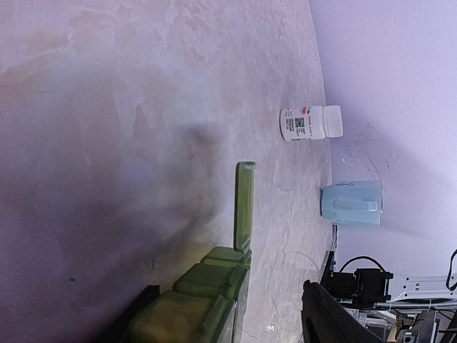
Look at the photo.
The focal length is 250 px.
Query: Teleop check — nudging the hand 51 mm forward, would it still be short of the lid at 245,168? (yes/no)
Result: No.
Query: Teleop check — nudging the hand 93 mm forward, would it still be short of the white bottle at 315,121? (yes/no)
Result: Yes.
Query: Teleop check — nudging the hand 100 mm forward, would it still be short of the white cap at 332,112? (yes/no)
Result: Yes.
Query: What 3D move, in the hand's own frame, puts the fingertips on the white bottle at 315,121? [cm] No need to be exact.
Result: right: 8, up: 3, forward: 15
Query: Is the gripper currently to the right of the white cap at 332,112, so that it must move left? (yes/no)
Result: No.
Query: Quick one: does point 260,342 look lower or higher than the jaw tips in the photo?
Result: Lower.
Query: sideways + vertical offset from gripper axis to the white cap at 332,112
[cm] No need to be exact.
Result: right: 9, up: 4
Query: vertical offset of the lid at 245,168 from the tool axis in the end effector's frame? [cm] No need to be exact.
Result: up: 4
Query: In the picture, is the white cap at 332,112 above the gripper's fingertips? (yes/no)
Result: Yes.
